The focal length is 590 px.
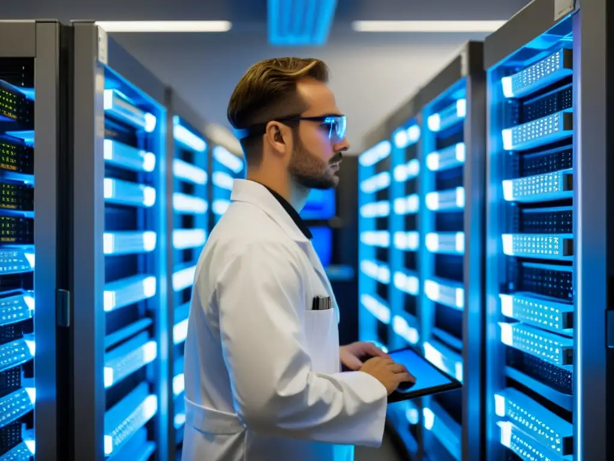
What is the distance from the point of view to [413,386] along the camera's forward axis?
1.50 metres

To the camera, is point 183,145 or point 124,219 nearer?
point 124,219

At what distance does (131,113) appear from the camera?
2.44 meters

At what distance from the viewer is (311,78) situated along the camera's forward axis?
1.58 m

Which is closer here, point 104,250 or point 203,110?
point 104,250

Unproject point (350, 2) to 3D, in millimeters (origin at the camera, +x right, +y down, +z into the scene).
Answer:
(376, -1974, 5074)

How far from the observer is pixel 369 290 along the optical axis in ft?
16.1

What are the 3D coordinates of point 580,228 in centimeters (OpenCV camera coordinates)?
(71, 0, 153)

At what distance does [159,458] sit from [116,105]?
5.75 feet

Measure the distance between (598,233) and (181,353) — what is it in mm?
2684

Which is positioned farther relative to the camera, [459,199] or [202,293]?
[459,199]

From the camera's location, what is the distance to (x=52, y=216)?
75.3 inches

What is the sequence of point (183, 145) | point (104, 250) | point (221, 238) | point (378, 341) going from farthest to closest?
point (378, 341)
point (183, 145)
point (104, 250)
point (221, 238)

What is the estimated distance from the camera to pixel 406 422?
3.57 meters

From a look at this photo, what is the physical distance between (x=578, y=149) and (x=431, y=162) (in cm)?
127

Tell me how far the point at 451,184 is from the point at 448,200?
1.17 feet

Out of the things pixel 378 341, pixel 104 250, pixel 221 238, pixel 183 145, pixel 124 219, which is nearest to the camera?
pixel 221 238

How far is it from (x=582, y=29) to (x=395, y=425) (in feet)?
10.1

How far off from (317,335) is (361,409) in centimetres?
22

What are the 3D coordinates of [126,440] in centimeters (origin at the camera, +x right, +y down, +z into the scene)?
(-75, 87, 243)

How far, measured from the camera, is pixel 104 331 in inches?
81.0

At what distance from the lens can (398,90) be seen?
5.26 m

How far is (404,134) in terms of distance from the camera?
3.45 metres
